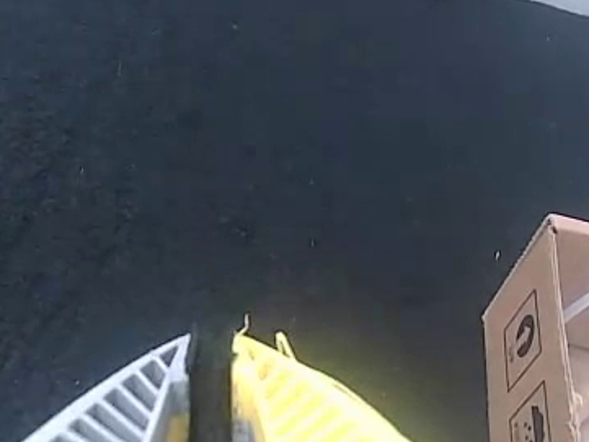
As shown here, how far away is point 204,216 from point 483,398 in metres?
0.117

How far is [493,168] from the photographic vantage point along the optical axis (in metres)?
0.329

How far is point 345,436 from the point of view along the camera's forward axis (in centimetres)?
10.4

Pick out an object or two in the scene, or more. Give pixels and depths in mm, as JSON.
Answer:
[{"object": "cardboard box", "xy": [540, 372], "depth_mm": 207}]

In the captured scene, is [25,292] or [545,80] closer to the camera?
[25,292]

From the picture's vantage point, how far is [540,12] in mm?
432

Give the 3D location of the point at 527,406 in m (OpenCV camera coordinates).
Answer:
(0.065, 0.052, 0.210)

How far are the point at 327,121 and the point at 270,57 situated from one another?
46mm

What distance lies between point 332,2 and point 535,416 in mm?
253

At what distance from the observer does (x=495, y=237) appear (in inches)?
11.86

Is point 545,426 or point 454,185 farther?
point 454,185

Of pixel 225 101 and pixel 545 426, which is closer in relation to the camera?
pixel 545 426

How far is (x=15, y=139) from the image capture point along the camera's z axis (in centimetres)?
27.7

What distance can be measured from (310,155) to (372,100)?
53 millimetres

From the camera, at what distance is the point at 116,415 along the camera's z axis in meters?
0.107

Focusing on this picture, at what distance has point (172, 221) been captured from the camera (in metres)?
0.269

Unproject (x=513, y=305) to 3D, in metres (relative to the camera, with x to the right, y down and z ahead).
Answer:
(0.071, 0.027, 0.241)

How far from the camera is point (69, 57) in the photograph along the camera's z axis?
313 millimetres
